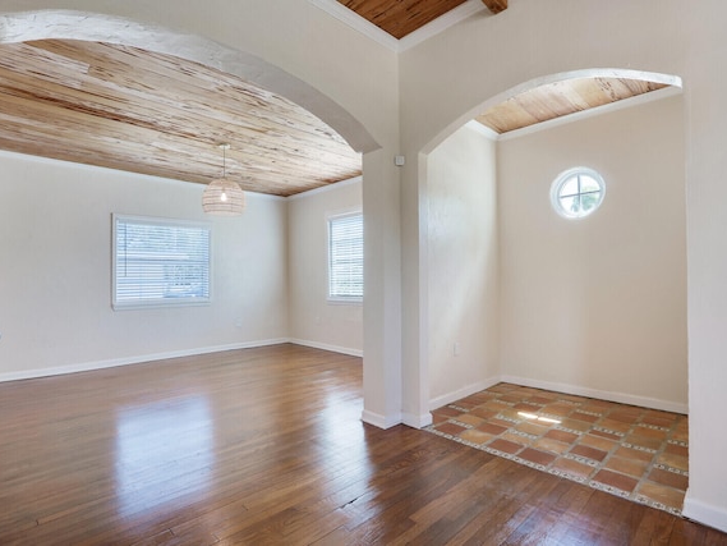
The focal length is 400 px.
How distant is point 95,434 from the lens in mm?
3142

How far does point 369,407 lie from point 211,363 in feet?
10.7

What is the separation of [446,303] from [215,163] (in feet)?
11.9

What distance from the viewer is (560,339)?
4.14 meters

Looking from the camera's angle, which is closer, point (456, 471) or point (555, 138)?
point (456, 471)

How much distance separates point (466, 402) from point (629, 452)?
1.38m

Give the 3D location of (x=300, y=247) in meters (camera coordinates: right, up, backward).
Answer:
(-1.16, 0.47, -7.44)

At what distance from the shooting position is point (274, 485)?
232 cm

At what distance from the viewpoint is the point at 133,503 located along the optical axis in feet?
7.08

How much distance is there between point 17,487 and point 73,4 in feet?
8.53

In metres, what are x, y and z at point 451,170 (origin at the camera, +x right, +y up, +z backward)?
(0.86, 1.00, -3.90)

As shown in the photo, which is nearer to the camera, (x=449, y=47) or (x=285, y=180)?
(x=449, y=47)

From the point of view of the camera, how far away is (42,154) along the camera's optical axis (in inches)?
193

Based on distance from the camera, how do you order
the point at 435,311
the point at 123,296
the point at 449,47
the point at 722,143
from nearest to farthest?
the point at 722,143, the point at 449,47, the point at 435,311, the point at 123,296

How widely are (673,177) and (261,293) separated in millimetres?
6086

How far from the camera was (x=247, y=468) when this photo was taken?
8.32 ft

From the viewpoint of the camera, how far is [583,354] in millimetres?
3986

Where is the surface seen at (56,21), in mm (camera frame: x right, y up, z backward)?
(-1358, 1115, -1775)

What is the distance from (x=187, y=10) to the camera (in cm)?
204

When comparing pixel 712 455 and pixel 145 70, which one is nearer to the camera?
pixel 712 455

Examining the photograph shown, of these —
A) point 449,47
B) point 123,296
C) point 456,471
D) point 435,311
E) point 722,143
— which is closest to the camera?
point 722,143

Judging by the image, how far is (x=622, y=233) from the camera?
147 inches

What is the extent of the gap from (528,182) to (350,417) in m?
3.07
